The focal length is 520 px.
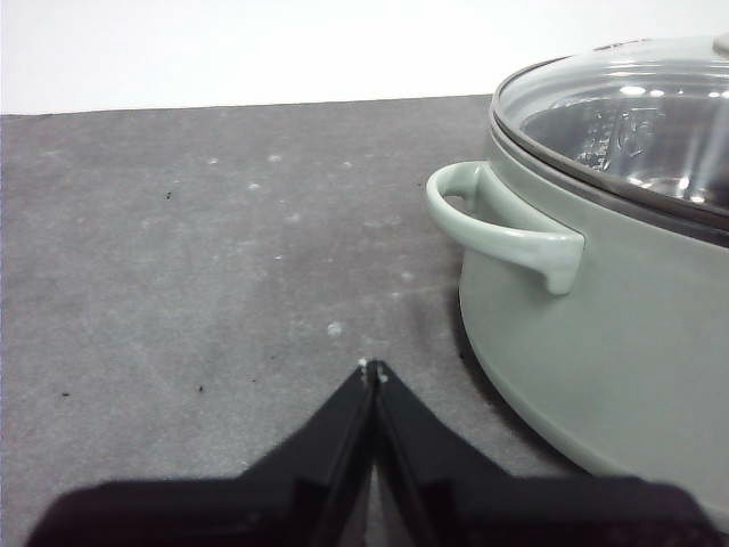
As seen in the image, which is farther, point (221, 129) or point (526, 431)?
point (221, 129)

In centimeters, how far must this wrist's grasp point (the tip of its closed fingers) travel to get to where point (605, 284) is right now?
9.3

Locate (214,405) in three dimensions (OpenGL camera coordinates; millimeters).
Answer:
(-85, -70, -278)

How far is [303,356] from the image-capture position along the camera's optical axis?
30.8 cm

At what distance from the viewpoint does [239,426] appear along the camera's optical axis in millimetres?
266

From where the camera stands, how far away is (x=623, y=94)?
30.4cm

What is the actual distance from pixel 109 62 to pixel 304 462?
2.433 ft

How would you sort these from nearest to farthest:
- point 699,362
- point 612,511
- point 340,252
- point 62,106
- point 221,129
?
point 612,511 → point 699,362 → point 340,252 → point 221,129 → point 62,106

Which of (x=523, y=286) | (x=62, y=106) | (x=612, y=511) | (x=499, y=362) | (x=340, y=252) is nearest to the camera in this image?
(x=612, y=511)

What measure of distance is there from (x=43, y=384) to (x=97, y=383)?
0.099ft

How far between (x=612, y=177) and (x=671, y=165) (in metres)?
0.198

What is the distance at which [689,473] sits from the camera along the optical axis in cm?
18.2

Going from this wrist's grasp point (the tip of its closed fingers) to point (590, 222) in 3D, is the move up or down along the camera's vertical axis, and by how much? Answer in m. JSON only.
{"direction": "up", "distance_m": 0.044}

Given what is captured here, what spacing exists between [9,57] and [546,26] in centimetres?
70.4

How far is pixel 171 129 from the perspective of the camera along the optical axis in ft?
2.096

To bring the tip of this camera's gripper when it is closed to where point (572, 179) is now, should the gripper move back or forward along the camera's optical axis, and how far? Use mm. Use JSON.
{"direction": "forward", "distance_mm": 46}

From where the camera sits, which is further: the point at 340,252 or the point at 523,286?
the point at 340,252

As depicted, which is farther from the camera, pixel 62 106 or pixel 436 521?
pixel 62 106

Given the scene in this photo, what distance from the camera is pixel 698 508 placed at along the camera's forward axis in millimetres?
54

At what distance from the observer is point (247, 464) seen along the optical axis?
24.8 centimetres

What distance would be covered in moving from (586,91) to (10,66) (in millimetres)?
709

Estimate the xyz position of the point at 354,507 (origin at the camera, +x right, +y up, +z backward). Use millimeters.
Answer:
(-3, -44, -99)

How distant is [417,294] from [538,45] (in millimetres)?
535

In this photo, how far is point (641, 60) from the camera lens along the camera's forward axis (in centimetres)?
30.3

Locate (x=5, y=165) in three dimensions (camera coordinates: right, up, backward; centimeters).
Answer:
(-39.3, 11.6, -55.4)

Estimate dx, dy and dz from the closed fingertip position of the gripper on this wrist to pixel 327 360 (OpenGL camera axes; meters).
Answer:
(-0.027, -0.024, -0.172)

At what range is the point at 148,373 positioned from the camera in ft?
0.977
